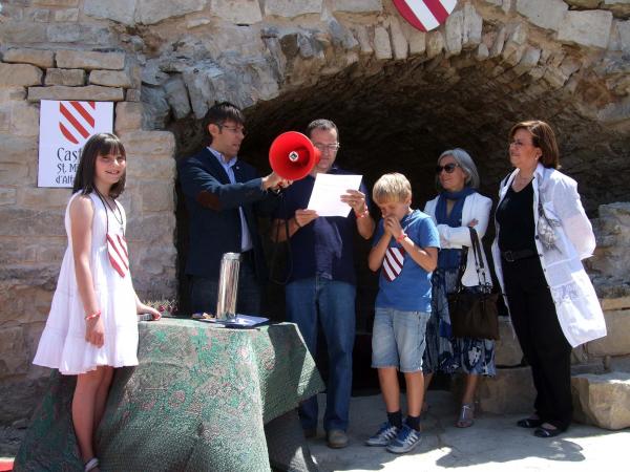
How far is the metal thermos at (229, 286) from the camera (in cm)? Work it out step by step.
Edge pixels: (231, 252), (225, 321)
True size across the view: about 30.6 cm
Size in pixels = sqrt((231 - 225)^2 + (321 - 252)^2) = 69 px
Focal length: about 730 px
Distance = focal length * true size / size in pixels = 730 * 30.6 / 69 = 323.7 cm
